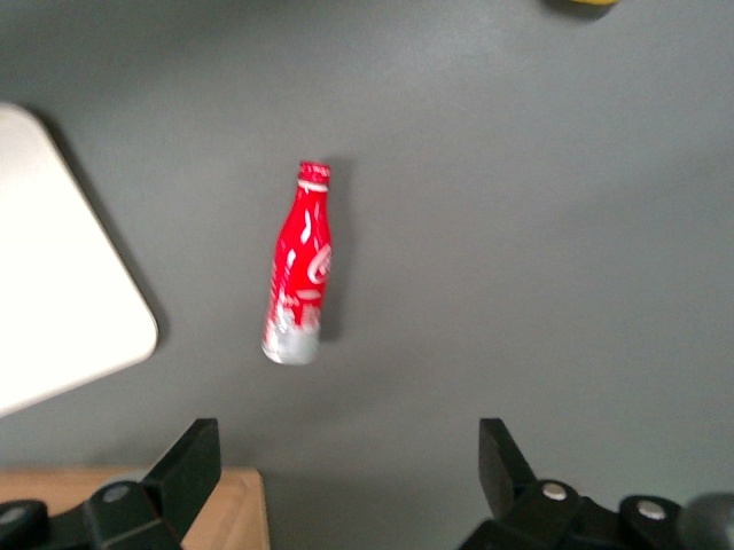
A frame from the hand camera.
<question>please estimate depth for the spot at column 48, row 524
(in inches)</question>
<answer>3.7 in</answer>
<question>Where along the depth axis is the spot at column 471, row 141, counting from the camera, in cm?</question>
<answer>40.8 cm</answer>
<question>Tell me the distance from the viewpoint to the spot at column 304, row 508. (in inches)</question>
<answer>20.6 in</answer>
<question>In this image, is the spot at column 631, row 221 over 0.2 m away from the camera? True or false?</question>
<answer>True</answer>
